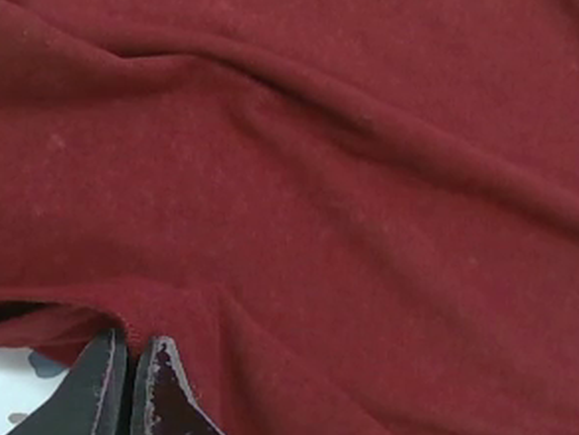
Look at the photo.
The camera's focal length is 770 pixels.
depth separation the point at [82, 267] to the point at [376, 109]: 4.4 centimeters
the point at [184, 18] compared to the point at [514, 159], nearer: The point at [184, 18]
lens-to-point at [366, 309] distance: 25.6 centimeters
